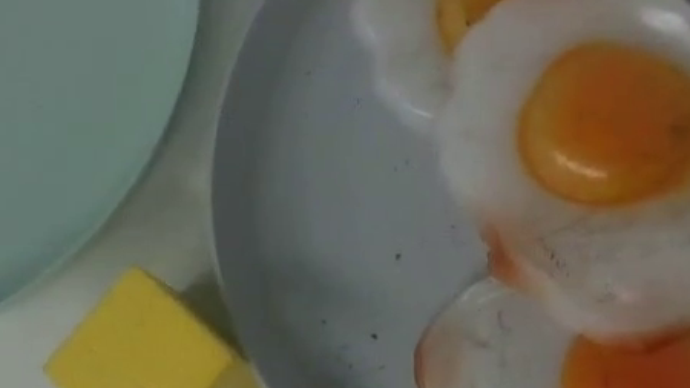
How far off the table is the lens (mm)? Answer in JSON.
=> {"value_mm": 337}
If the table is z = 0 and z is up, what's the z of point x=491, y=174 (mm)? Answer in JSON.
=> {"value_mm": 21}
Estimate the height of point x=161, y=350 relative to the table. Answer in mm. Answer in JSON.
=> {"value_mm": 33}
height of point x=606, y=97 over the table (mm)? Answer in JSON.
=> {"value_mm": 23}
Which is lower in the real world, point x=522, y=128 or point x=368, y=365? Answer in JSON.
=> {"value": "point x=368, y=365"}
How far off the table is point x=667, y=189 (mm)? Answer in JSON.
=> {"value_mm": 18}
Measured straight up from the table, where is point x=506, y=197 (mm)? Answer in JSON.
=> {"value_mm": 21}
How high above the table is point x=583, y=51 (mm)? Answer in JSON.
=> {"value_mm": 20}
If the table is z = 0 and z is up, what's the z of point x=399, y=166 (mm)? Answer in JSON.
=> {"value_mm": 0}
